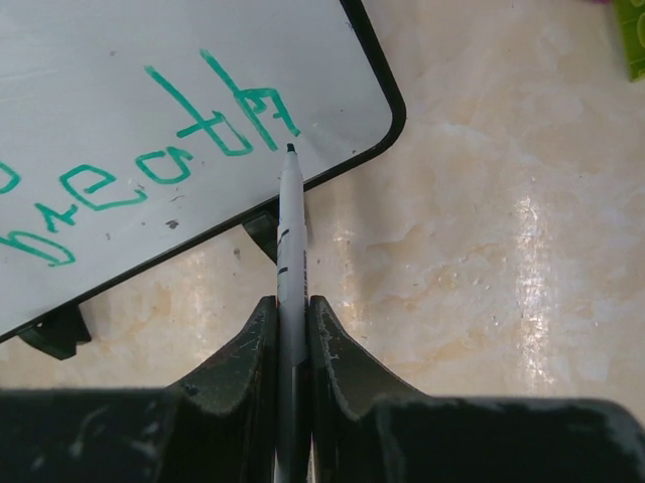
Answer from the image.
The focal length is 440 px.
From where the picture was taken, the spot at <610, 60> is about 7 inches away.
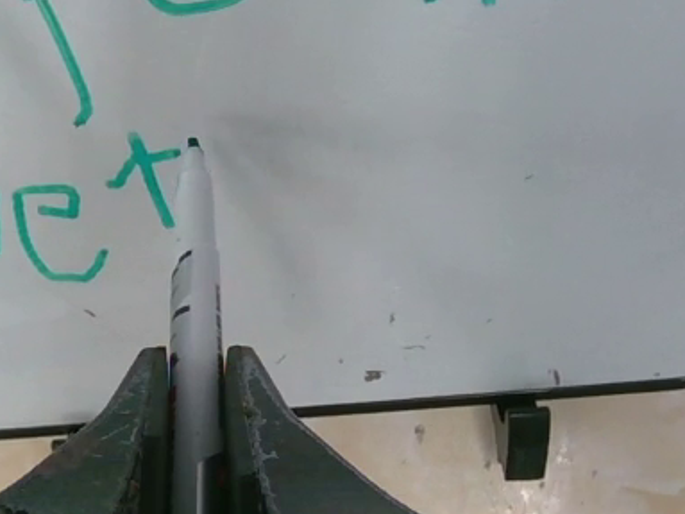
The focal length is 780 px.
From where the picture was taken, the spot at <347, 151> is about 8 inches away.
